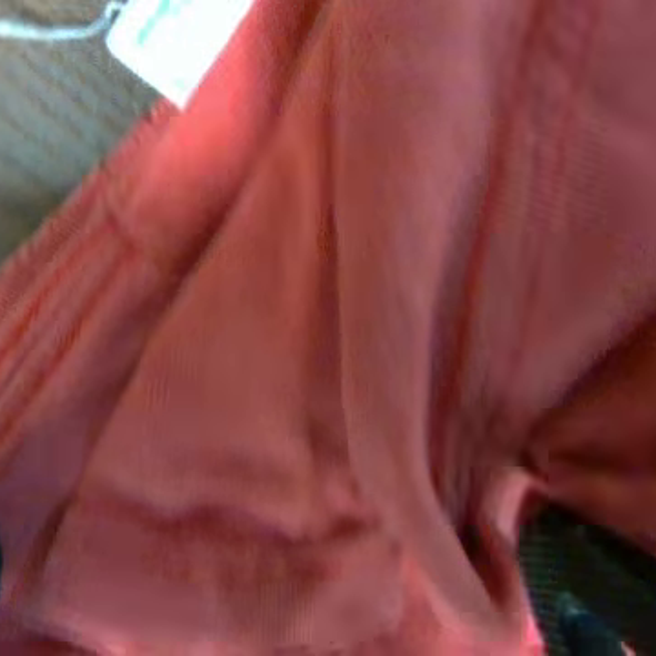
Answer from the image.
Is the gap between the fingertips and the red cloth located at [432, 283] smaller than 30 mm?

no

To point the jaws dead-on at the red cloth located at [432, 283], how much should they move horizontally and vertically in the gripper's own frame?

25 mm right, 41 mm up

